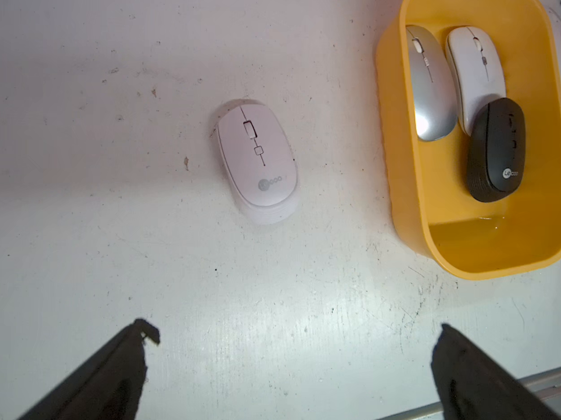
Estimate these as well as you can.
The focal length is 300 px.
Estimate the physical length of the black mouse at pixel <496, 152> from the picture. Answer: 0.095 m end to end.
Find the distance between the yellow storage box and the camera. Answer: 0.295 m or so.
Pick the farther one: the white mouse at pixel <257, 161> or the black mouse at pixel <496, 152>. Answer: The black mouse is further away.
